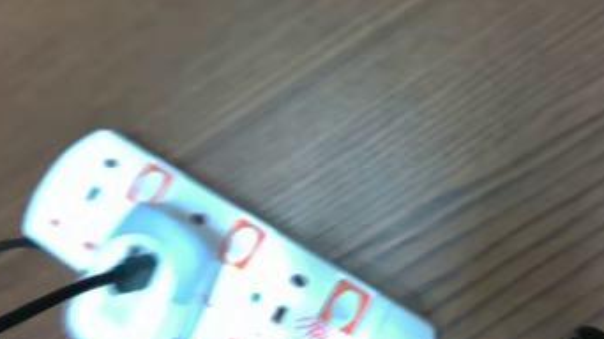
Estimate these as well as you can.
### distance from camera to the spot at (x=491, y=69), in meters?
About 0.284 m.

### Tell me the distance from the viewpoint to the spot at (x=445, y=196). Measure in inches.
About 11.1 in.

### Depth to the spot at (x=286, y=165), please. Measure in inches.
About 11.8 in.

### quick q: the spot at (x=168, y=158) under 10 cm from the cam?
No.

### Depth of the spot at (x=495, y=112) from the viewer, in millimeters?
About 281 mm.

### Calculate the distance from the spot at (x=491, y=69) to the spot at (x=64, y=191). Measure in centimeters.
About 22.5 cm.

